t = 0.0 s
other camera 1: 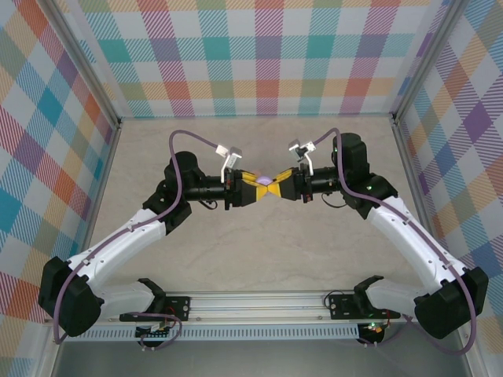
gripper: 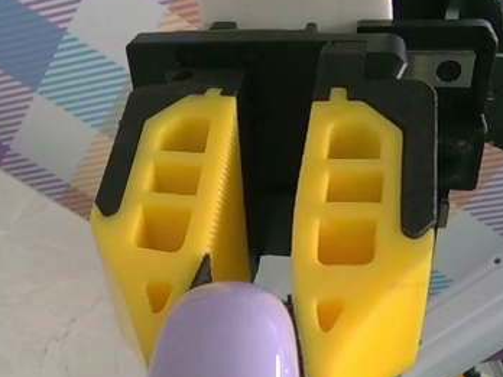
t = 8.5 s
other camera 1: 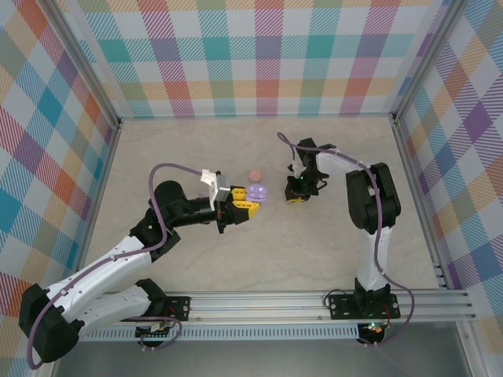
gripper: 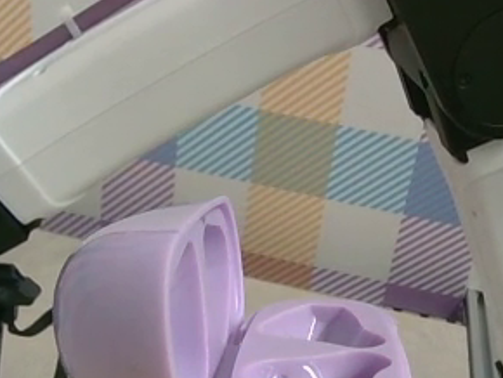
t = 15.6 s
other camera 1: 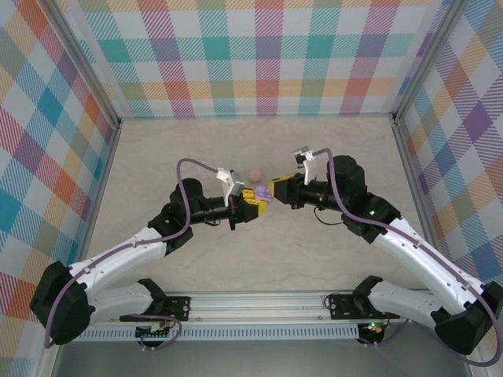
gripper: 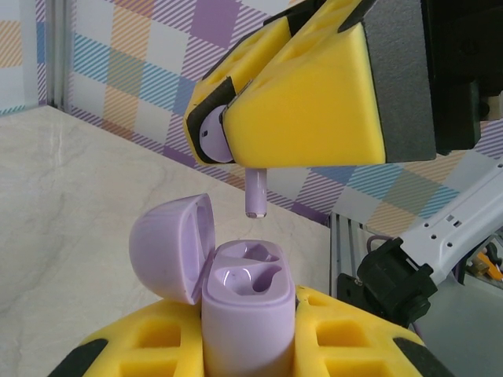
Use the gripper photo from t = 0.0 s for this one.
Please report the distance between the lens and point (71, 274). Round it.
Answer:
59 cm
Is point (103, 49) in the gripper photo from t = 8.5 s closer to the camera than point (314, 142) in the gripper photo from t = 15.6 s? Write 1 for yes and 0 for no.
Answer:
0
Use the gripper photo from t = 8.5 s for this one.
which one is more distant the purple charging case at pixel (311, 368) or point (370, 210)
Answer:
point (370, 210)
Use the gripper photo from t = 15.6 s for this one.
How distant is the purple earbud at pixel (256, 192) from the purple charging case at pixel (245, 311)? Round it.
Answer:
4 cm
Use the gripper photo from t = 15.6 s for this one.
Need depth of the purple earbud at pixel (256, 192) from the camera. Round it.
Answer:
8 cm
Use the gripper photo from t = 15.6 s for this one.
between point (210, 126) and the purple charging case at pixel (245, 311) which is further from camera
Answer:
point (210, 126)
